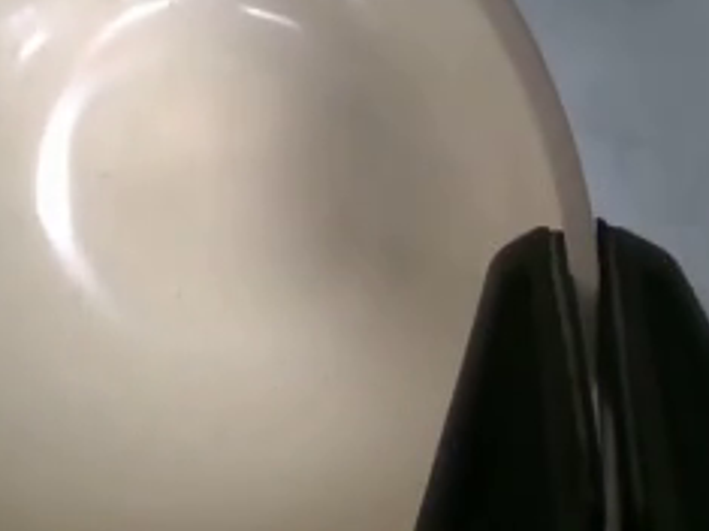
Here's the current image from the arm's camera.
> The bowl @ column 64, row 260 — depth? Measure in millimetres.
199 millimetres
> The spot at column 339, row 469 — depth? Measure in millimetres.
179 millimetres
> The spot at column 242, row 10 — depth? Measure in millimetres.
176 millimetres
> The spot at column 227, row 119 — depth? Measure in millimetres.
186 millimetres
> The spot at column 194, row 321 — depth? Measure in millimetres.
195 millimetres
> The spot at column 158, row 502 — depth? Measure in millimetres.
189 millimetres
